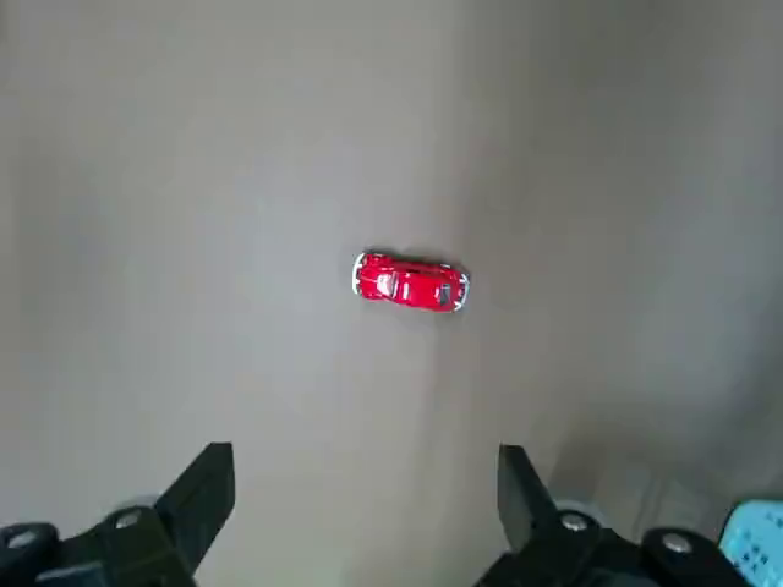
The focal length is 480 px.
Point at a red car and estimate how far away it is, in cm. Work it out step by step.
Location: (428, 286)
Opposite edges: (353, 273), (468, 292)
Size in the image = sqrt((468 - 353)^2 + (292 - 273)^2) = 117 px
Physical size: about 11.9 cm
Distance from the camera = focal length * physical size / size in the image = 480 * 11.9 / 117 = 48.8 cm
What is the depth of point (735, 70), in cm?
42.3
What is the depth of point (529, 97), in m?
0.436
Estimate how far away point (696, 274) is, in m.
0.476
